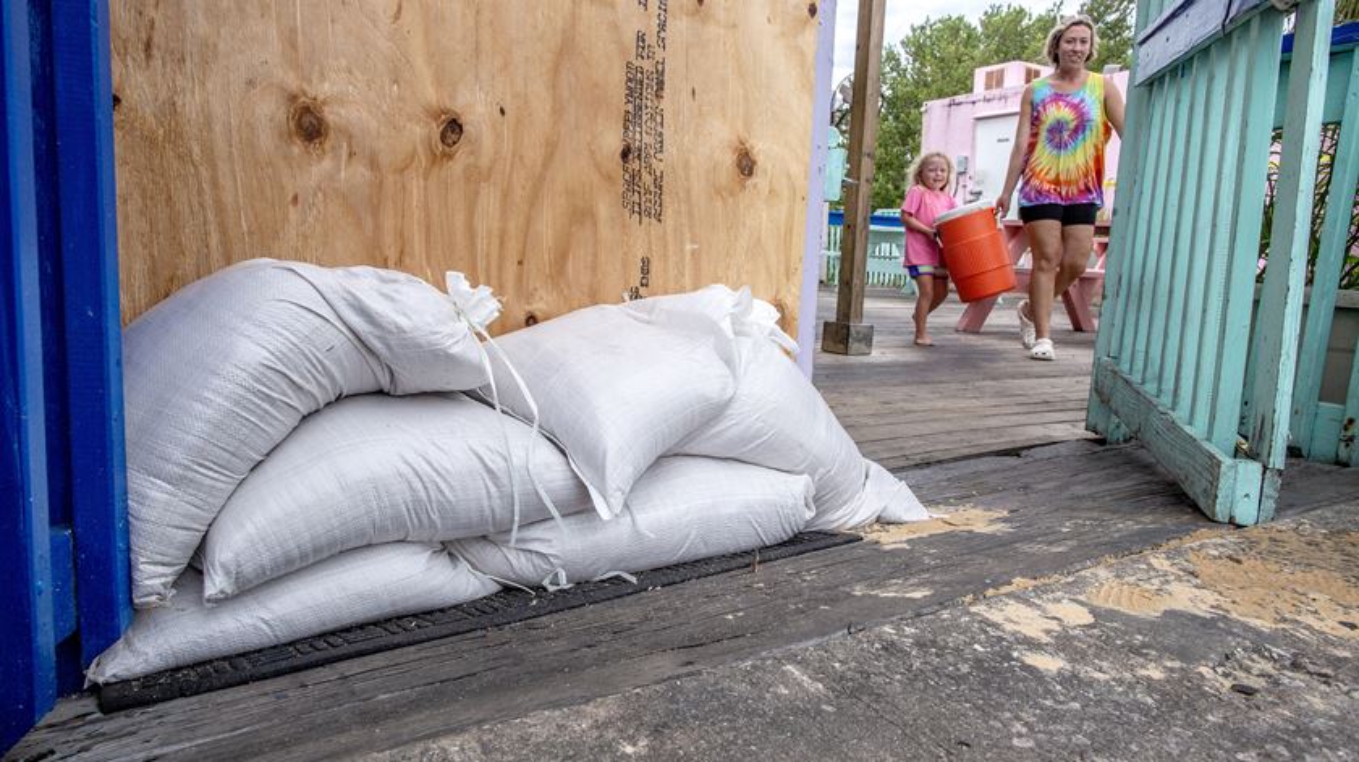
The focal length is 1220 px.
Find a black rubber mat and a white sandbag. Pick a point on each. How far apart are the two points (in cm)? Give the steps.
Black rubber mat: at (429, 623), depth: about 177.8 cm
White sandbag: at (290, 607), depth: about 167.9 cm
Offset in the image plane: about 17.7 cm
Depth offset = 177.8 - 167.9 = 9.9 cm
Straight-line distance = sqrt(offset in the image plane^2 + depth offset^2) = sqrt(17.7^2 + 9.9^2) = 20.3 cm
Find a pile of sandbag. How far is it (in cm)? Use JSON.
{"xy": [452, 455], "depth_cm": 178.3}
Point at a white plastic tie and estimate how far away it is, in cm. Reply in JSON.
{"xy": [479, 319], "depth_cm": 195.5}
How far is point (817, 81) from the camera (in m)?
2.63
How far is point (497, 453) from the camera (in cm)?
182.8
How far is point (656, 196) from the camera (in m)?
2.40
